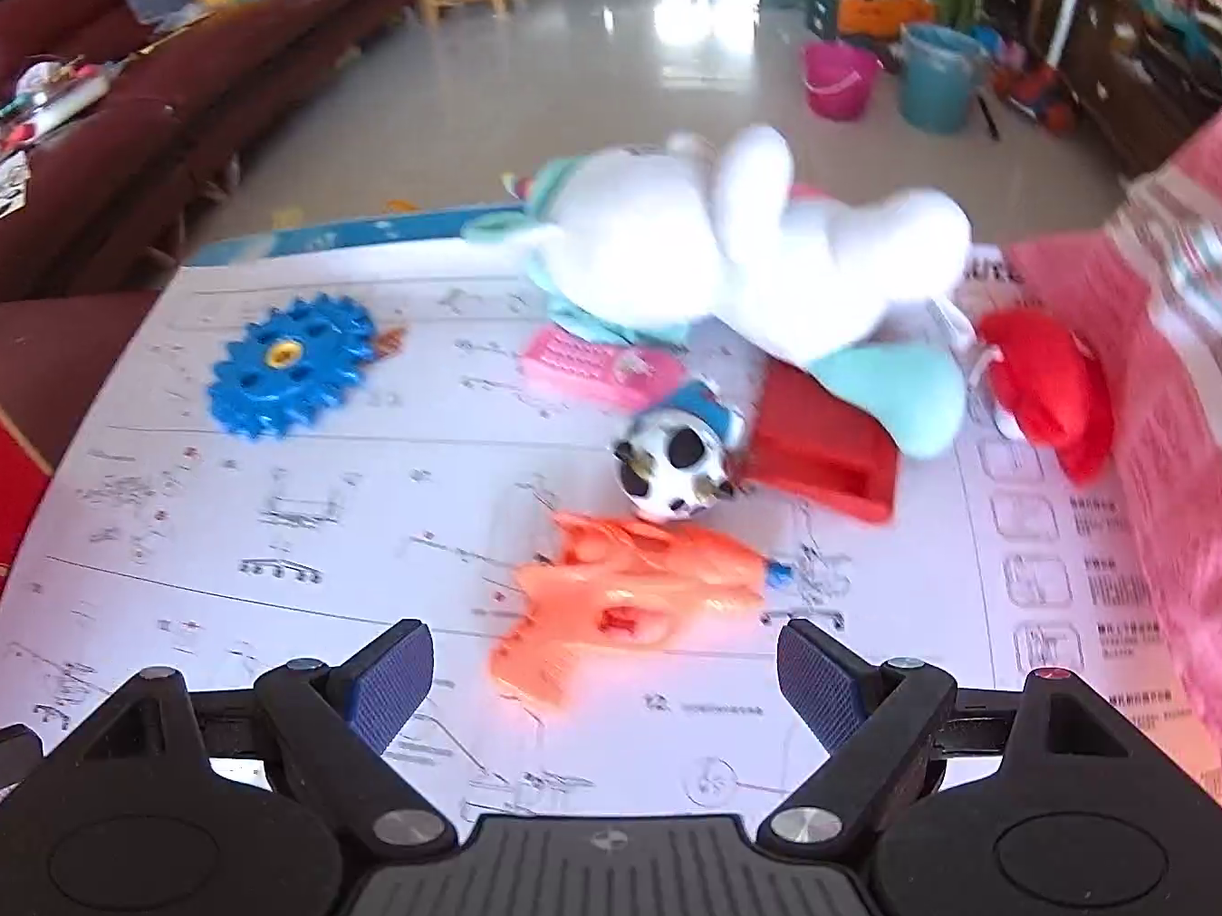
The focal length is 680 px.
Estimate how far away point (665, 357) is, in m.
0.370
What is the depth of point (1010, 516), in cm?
31.5
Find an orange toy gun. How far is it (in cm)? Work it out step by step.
Position in the image: (623, 585)
Opposite edges: (590, 518), (654, 648)
Size in pixels = sqrt((654 - 590)^2 + (648 - 518)^2) = 145 px
Real size ≈ 6.3 cm
Depth = focal length * real size / size in pixels = 680 * 6.3 / 145 = 29.5 cm
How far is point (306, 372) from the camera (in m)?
0.395
